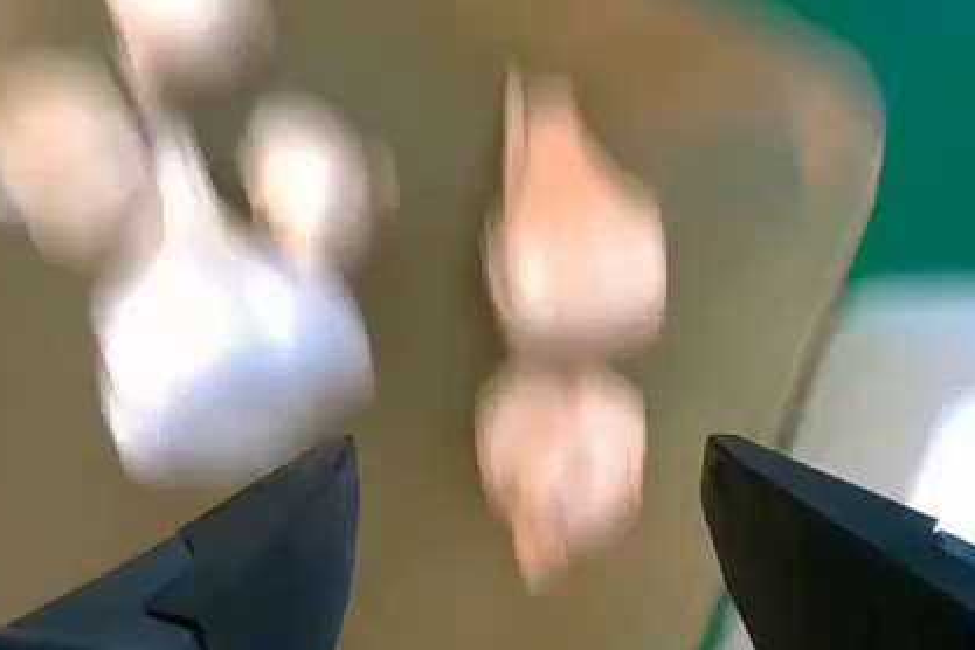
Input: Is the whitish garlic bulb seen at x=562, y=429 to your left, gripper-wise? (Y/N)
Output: N
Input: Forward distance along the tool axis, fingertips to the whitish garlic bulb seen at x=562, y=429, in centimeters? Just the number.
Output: 7.1
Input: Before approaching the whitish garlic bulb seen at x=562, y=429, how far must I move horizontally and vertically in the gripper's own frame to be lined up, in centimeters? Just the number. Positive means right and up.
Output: (1.4, -2.6)
